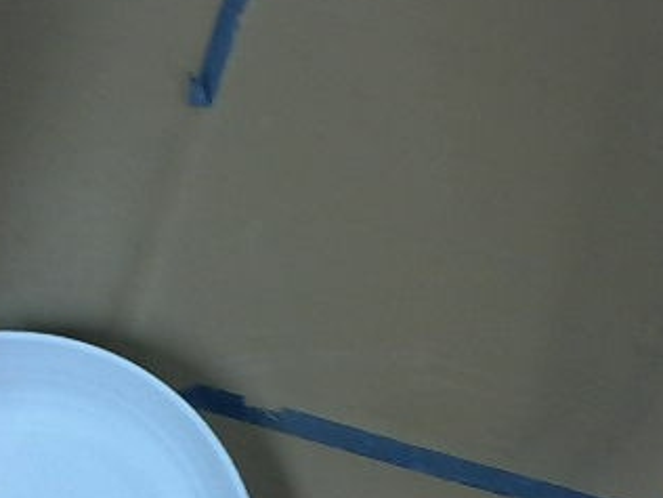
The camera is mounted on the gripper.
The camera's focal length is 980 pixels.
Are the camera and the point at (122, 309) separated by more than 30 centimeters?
Yes
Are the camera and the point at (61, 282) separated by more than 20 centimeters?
Yes
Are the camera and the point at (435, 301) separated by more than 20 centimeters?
Yes
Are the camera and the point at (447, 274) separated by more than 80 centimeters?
No
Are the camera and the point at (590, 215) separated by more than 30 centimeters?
Yes
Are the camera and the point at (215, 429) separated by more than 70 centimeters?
No
